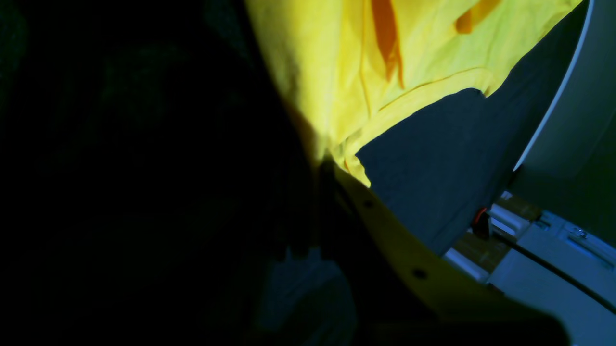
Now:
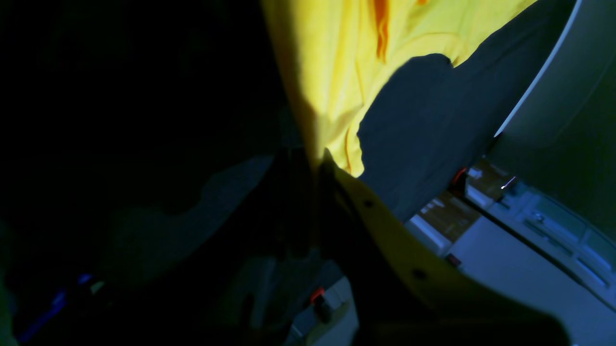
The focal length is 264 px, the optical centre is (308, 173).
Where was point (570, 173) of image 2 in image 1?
[606, 204]
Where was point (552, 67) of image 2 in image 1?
[563, 96]
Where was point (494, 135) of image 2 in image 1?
[514, 169]
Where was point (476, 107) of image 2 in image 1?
[481, 158]
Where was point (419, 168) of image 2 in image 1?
[427, 229]
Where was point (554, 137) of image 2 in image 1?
[580, 167]
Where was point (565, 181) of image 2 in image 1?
[602, 213]
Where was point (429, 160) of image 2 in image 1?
[438, 218]
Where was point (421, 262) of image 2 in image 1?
on the gripper
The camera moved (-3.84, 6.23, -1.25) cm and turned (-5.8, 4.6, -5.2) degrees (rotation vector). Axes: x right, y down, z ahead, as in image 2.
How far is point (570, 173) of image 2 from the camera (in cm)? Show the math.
Match in image 1: (606, 204)
Lens distortion: too large to triangulate
Estimated depth ≈ 60.6 cm
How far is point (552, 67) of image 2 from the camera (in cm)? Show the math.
Match in image 1: (563, 96)
Lens distortion: small
Corrected for the turn = (563, 96) rotated by (5.8, -4.6, 5.2) degrees = (538, 95)
Shift in y = 95 - 67 = 28 px
Pixels from centre = 95 - 173 = -78 px
Depth = (focal length * move down - pixels from centre * move ahead) / shift = (264 * 6.23 - (-78) * (-1.25)) / 28 = (1644.72 - 97.5) / 28 = 1547.22 / 28 = 55.3 cm
